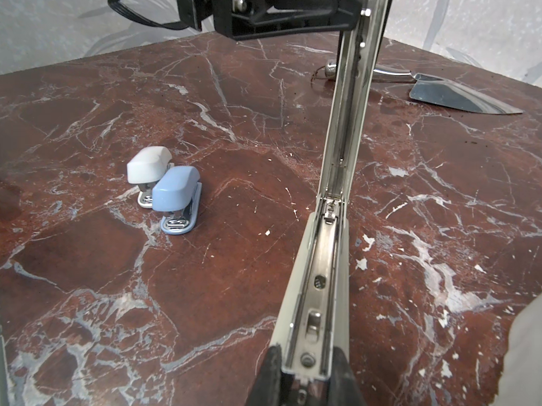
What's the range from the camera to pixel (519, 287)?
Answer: about 7.0 in
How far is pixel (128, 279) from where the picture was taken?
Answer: about 8.2 in
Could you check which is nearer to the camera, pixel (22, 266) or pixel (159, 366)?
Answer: pixel (159, 366)
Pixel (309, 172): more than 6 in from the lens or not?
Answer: yep
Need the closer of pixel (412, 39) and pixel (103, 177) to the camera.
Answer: pixel (103, 177)
